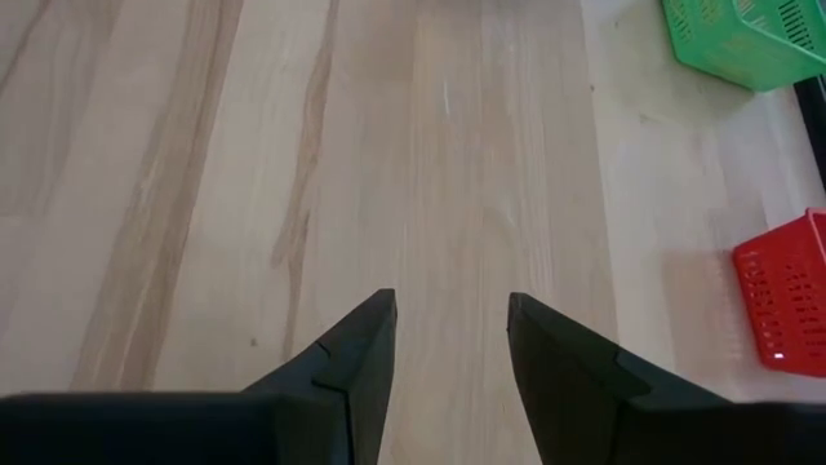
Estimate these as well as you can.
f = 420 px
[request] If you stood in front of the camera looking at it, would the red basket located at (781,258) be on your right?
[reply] no
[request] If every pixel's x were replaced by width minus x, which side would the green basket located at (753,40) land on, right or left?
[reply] left
